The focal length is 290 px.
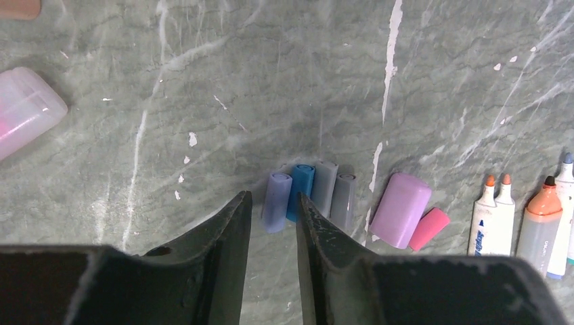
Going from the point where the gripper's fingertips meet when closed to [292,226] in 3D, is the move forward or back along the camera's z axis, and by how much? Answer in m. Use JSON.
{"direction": "forward", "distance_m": 0.022}

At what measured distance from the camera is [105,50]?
12.0 centimetres

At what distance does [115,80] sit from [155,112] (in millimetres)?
20

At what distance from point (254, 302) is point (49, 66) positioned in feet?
0.534

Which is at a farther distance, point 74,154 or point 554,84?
point 554,84

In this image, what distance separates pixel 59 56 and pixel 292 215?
12.7 cm

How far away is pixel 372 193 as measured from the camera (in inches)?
6.92

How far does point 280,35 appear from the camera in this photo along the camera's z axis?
13.3 cm

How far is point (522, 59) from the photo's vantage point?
0.549ft

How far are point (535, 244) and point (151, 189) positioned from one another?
26.1 centimetres

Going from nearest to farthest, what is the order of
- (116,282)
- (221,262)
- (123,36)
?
(116,282) → (221,262) → (123,36)

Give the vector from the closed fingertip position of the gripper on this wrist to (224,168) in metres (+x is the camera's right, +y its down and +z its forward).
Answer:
(-0.026, -0.015, 0.000)

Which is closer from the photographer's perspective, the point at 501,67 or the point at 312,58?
the point at 312,58

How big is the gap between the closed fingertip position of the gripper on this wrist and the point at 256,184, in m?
0.014

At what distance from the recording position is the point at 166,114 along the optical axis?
0.134 m

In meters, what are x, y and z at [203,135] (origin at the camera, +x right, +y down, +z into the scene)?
(-0.040, -0.014, 0.141)

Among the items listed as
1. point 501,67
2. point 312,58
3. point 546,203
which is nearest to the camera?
point 312,58

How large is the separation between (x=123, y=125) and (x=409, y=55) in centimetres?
14.4

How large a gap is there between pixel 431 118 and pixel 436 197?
5.5 centimetres

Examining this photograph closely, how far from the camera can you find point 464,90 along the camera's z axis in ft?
0.544

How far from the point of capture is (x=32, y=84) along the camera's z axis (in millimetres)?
109

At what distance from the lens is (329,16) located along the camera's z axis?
13.5 cm

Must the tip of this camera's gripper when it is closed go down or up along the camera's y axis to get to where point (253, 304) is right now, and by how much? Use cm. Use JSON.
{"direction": "down", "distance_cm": 7.2}

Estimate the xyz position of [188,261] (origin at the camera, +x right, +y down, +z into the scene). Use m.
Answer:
(-0.021, 0.021, 0.063)

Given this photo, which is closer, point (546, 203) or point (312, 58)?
point (312, 58)

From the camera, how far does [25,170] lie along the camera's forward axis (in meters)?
0.129

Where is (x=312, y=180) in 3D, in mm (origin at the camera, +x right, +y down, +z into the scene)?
(14, 9, 157)
